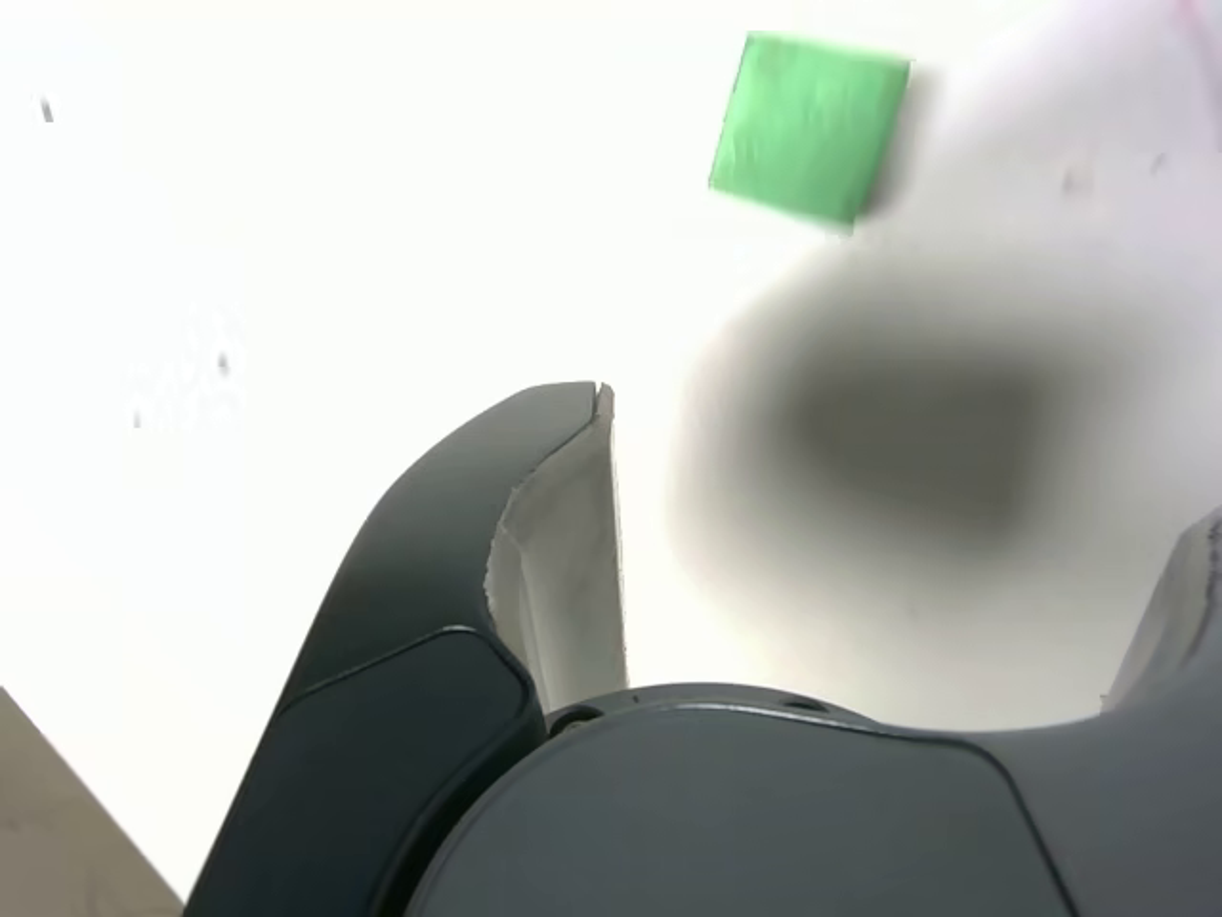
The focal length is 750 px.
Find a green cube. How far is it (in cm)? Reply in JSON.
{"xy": [812, 113], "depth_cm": 18.2}
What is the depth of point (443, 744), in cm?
6.4
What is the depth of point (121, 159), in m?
0.273
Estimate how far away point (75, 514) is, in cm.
34.6
